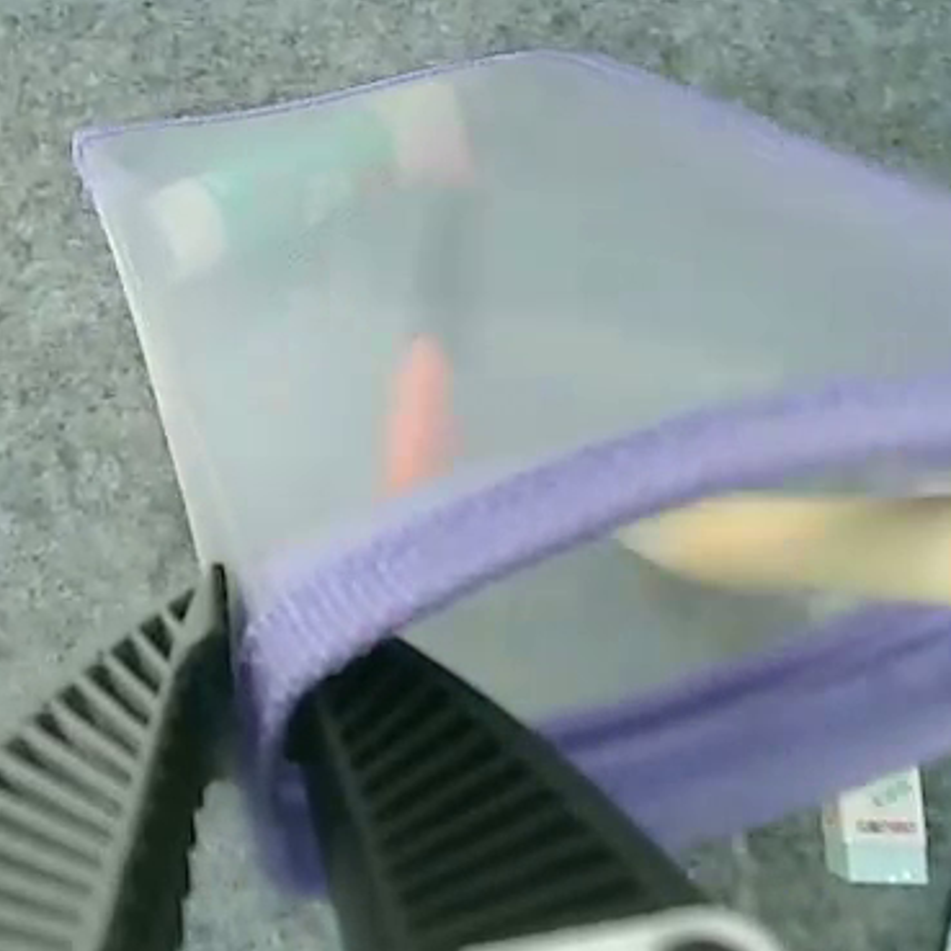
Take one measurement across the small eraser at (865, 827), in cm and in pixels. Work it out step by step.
Physical size: about 2.0 cm
Endpoints: (826, 827), (923, 827)
Size in the image = 923 - 826 = 97 px
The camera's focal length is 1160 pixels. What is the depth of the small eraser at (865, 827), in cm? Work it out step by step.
Depth = focal length * physical size / size in the image = 1160 * 2.0 / 97 = 23.9 cm
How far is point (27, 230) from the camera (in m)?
0.295
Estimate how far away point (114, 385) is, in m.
0.284
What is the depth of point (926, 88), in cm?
29.2
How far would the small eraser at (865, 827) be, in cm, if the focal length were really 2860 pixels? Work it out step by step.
Depth = focal length * physical size / size in the image = 2860 * 2.0 / 97 = 59.0 cm
